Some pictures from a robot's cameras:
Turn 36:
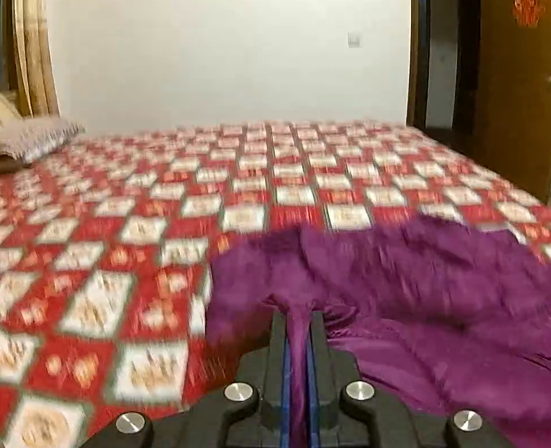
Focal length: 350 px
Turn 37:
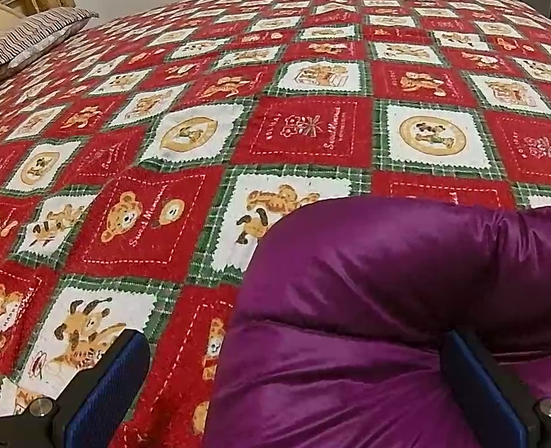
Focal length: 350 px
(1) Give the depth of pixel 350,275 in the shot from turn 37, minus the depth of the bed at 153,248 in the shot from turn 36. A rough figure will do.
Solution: -0.5 metres.
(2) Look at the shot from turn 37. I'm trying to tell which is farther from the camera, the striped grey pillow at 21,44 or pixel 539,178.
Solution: The striped grey pillow at 21,44.
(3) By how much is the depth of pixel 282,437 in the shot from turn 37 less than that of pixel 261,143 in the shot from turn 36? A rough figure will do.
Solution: 1.1 metres.
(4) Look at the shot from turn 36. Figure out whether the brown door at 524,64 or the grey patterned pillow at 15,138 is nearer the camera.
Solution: The grey patterned pillow.
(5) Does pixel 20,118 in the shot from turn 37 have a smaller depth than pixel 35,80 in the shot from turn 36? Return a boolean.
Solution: True
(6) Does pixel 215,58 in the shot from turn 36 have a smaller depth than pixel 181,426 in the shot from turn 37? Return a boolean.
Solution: False
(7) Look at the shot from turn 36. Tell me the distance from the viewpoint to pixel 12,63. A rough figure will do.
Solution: Around 1.4 metres.
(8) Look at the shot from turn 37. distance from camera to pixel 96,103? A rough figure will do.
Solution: Around 0.4 metres.
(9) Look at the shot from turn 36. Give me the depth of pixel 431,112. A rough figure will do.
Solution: Around 4.0 metres.
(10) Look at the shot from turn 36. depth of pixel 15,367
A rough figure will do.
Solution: Around 0.3 metres.
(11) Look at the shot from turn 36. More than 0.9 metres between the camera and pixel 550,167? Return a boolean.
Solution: True
